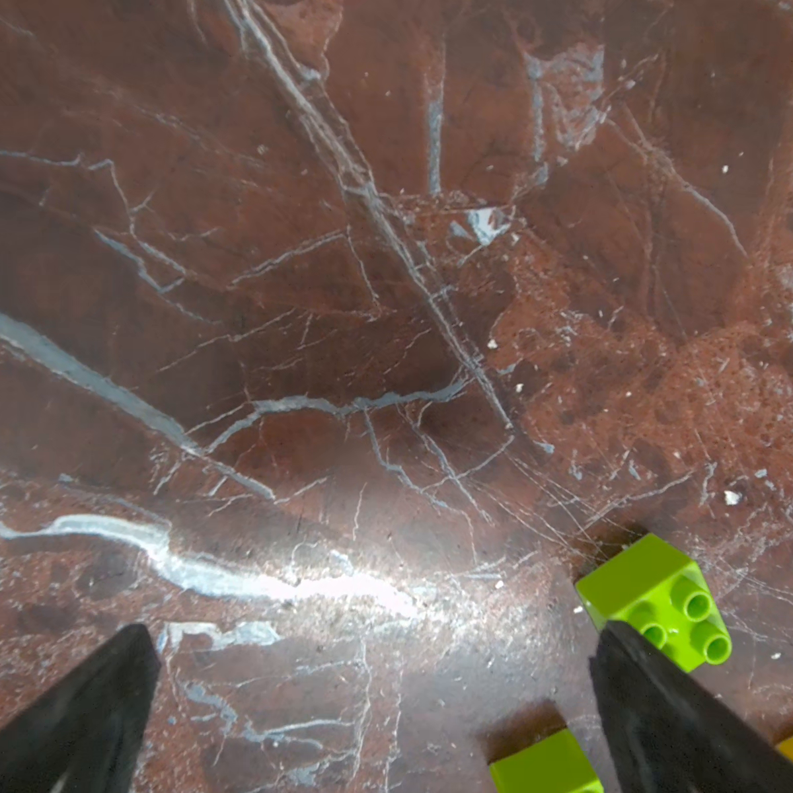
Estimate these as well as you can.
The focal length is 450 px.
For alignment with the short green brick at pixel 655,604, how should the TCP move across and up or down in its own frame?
Right 84 mm, down 25 mm.
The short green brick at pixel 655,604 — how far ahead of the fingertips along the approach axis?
32 mm.
